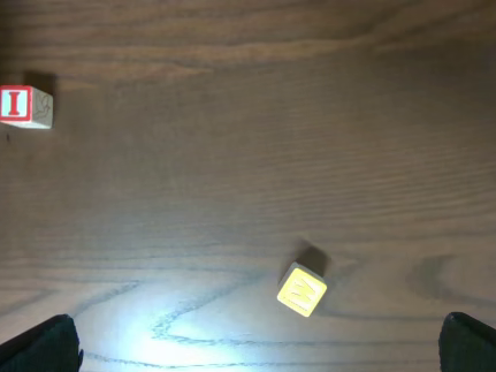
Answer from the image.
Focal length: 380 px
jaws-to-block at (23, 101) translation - left: 19.3 cm; up: 2.2 cm; forward: 24.2 cm
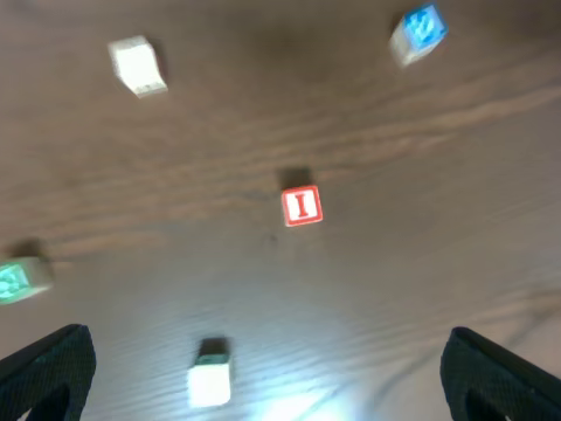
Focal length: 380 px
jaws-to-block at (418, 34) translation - right: 13.2 cm; up: 6.6 cm; forward: 28.7 cm
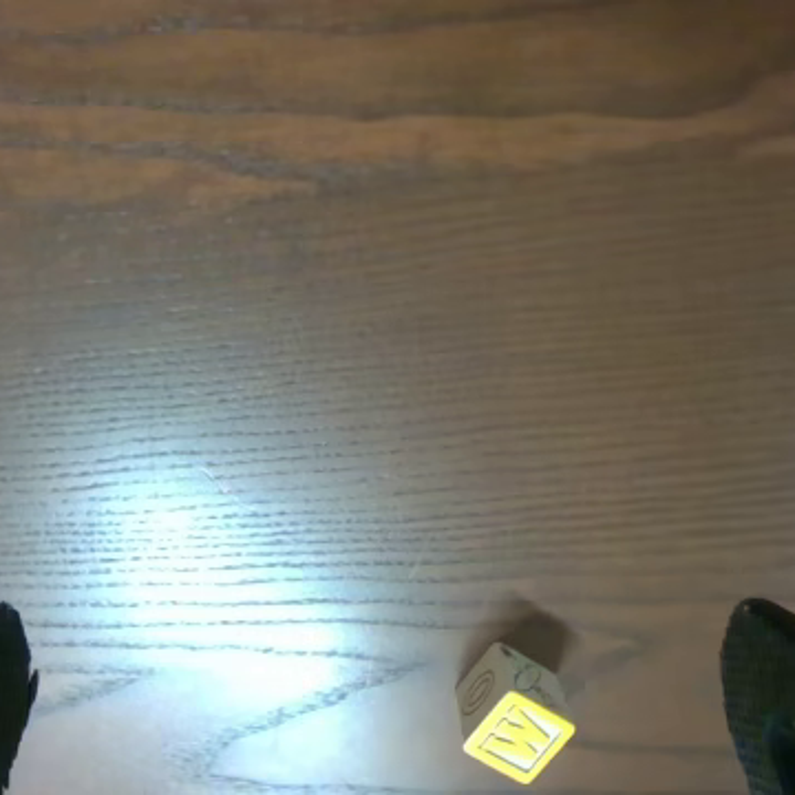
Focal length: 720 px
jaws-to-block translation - right: 5.3 cm; down: 14.1 cm; forward: 10.9 cm
